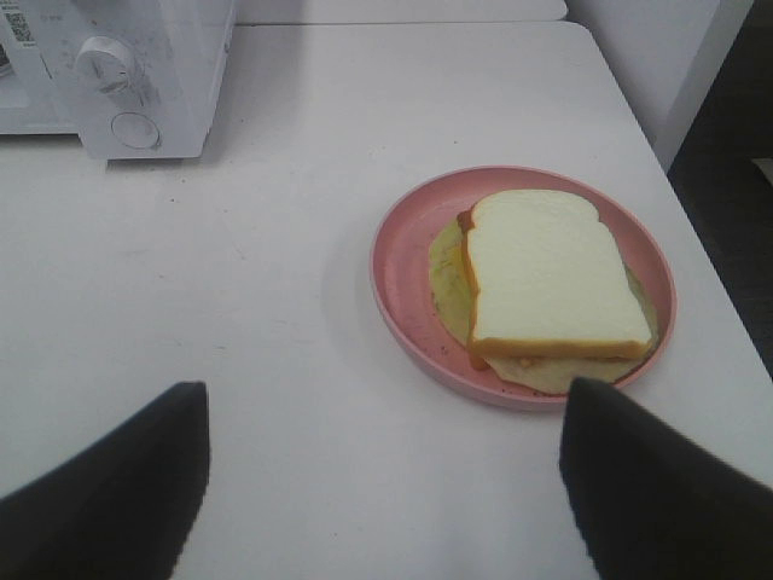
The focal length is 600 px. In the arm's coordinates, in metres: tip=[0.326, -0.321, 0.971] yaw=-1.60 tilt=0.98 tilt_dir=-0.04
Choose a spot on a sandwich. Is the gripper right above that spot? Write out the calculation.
Sandwich: at (548, 278)
Going straight down, the gripper lands: below the image
Gap right in the image: about 0.112 m
Gap up in the image: about 0.167 m
Image right, in the arm's axes = (cos(yaw), sin(yaw)) = (cos(-1.60), sin(-1.60)) = (-0.029, -1.000)
Image up, in the arm's axes = (-sin(yaw), cos(yaw)) = (1.000, -0.029)
Move = gap right * image right + gap up * image up = 0.112 * (-0.029, -1.000) + 0.167 * (1.000, -0.029) = (0.164, -0.117) m
New position = tip + move = (0.326, -0.321) + (0.164, -0.117) = (0.490, -0.438) m
Distance to move = sqrt(0.164^2 + (-0.117)^2) = 0.201 m
Lined up (within 0.02 m)? 0.201 >= 0.02, so no
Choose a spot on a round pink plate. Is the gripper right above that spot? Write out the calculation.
Round pink plate: at (405, 271)
Going straight down, the gripper lands: below the image
Gap right in the image: about 0.026 m
Gap up in the image: about 0.205 m
Image right, in the arm's axes = (cos(yaw), sin(yaw)) = (cos(-1.60), sin(-1.60)) = (-0.029, -1.000)
Image up, in the arm's axes = (-sin(yaw), cos(yaw)) = (1.000, -0.029)
Move = gap right * image right + gap up * image up = 0.026 * (-0.029, -1.000) + 0.205 * (1.000, -0.029) = (0.204, -0.032) m
New position = tip + move = (0.326, -0.321) + (0.204, -0.032) = (0.530, -0.353) m
Distance to move = sqrt(0.204^2 + (-0.032)^2) = 0.206 m
Lined up (within 0.02 m)? 0.206 >= 0.02, so no
